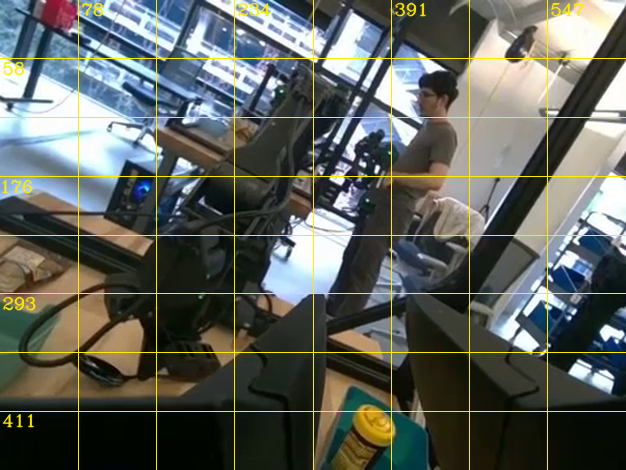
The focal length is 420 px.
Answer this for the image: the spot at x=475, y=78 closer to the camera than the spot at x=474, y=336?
No.
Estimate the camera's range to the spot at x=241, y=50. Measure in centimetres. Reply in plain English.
Roughly 402.9 centimetres.
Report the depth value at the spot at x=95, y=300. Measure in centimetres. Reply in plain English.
The depth is 61.1 centimetres.
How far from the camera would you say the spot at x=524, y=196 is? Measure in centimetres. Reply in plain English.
65.9 centimetres, roughly.
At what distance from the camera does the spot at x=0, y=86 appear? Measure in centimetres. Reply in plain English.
Close to 377.6 centimetres.
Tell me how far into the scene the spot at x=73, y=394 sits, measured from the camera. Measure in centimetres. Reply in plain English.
Maybe 45.4 centimetres.
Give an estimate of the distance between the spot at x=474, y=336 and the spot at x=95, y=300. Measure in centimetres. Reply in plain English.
Around 63.6 centimetres, point to point.
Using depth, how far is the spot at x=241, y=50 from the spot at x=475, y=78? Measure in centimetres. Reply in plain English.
approx 236.8 centimetres
